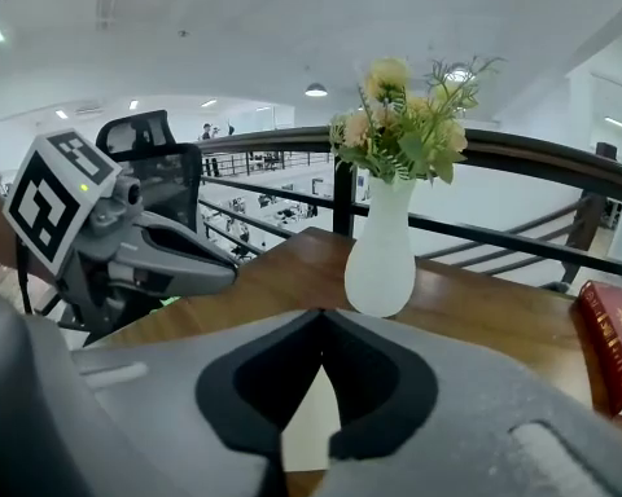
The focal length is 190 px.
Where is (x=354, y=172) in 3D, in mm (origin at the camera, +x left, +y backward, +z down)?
(-121, -509, -210)

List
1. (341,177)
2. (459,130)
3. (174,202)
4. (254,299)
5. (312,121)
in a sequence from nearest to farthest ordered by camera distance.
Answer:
(459,130)
(254,299)
(341,177)
(174,202)
(312,121)

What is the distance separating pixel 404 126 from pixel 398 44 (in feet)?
15.077

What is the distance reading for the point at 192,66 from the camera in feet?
8.253

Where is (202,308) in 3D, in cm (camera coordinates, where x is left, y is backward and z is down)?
(18.1, -30.9, 10.5)

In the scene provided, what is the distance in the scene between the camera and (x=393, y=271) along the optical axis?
9.02 inches

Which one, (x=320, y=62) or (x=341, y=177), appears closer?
(x=341, y=177)

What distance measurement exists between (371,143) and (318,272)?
27.0cm

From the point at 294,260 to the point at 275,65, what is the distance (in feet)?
15.553

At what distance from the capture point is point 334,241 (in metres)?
0.492

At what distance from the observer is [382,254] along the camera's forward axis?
0.229 metres

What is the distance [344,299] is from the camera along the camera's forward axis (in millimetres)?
322

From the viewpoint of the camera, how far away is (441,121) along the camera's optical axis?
0.135 metres

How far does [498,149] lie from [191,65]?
4822 millimetres

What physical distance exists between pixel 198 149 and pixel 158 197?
243 mm

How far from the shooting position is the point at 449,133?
5.68 inches

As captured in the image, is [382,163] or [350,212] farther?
[350,212]

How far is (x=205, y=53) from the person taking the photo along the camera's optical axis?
2300 millimetres

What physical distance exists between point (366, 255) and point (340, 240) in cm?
25.4

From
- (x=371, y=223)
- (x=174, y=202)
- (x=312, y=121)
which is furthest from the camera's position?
(x=312, y=121)

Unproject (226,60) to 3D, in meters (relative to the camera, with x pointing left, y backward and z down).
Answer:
(1.756, -2.620, -3.604)

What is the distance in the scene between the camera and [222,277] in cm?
16.5

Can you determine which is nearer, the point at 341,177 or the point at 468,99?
the point at 468,99
